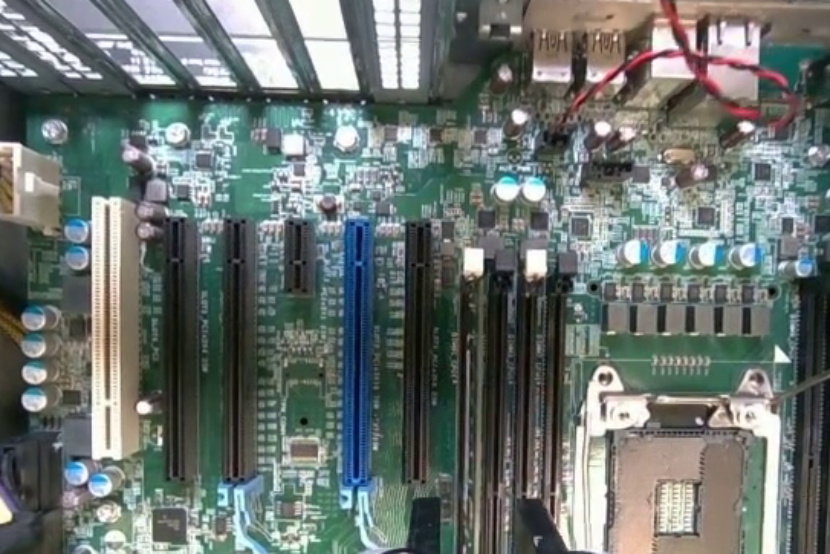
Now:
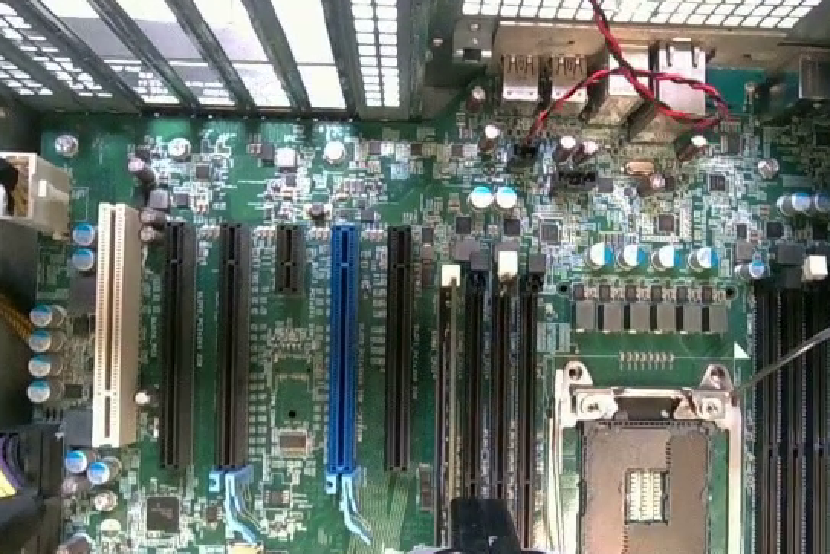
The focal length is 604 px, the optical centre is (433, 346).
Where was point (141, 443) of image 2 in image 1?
[144, 452]
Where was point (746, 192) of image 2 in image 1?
[794, 181]
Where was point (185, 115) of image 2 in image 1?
[183, 97]
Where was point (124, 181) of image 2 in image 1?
[119, 171]
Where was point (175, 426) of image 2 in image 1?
[179, 435]
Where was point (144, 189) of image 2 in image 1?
[140, 179]
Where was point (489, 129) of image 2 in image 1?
[517, 114]
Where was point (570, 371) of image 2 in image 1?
[600, 376]
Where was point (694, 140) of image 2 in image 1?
[741, 125]
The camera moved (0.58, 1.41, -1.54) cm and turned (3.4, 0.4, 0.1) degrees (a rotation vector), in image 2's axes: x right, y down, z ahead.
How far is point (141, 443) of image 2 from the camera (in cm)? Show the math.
Match in image 1: (144, 452)
Lens distortion: small
With the camera's turn undone = (144, 452) rotated by (-3.4, -0.4, -0.1) degrees = (135, 490)
Shift in y = 490 - 443 = 47 px
Pixels from centre = 490 - 346 = 144 px
Depth = (focal length · move down - pixels from centre · move ahead) / shift = (604 · 1.41 - 144 · (-1.54)) / 47 = (851.64 - (-221.76)) / 47 = 1073.4 / 47 = 22.8 cm
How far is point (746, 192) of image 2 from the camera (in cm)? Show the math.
Match in image 1: (794, 181)
Lens distortion: small
With the camera's turn undone = (794, 181) rotated by (-3.4, -0.4, -0.1) degrees = (783, 219)
Shift in x = 783 - 746 = 37 px
Pixels from centre = 783 - 433 = 350 px
Depth = (focal length · move right - pixels from centre · move ahead) / shift = (604 · 0.58 - 350 · (-1.54)) / 37 = (350.32 - (-539)) / 37 = 889.32 / 37 = 24.0 cm
